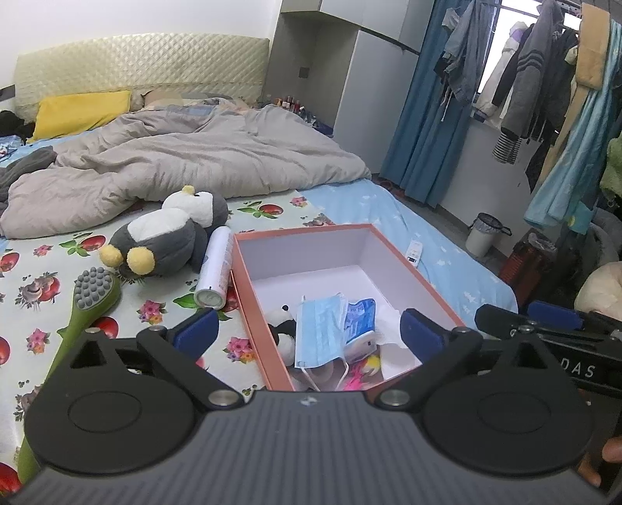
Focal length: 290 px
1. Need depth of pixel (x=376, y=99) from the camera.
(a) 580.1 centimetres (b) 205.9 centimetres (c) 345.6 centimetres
b
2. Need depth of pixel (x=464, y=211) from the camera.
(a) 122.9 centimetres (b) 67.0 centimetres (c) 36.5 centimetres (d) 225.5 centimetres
d
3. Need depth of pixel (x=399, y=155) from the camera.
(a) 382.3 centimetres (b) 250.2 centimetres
b
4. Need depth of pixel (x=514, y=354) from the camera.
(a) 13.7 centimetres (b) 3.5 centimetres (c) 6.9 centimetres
c
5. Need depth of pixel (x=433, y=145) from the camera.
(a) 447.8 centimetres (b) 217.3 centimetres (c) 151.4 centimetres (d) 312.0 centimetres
b
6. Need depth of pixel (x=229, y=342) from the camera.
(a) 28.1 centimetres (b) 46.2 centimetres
b
